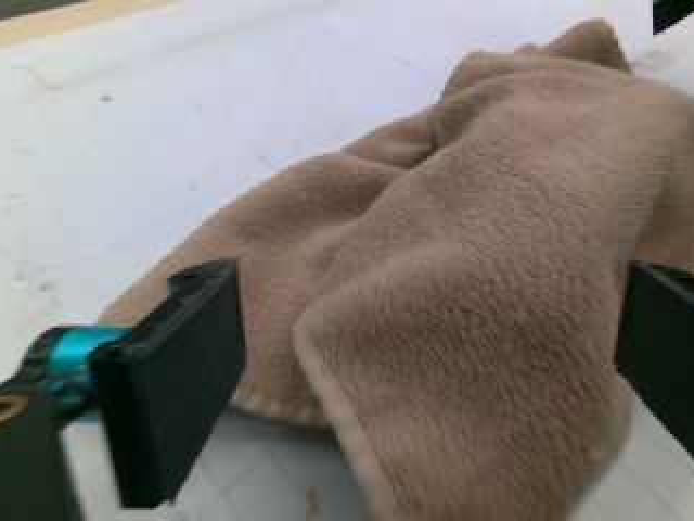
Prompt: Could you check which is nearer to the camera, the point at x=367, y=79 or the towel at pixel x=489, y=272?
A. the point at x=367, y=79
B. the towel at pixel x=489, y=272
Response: B.

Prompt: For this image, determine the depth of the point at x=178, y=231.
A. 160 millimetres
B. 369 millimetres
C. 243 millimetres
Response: C.

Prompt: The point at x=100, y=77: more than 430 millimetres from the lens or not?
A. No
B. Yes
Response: A.

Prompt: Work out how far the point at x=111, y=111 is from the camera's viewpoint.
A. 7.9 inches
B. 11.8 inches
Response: B.

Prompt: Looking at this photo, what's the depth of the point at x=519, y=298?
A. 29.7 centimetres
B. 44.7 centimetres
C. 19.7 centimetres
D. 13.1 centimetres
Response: D.

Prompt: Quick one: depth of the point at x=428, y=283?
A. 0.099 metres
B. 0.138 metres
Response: B.

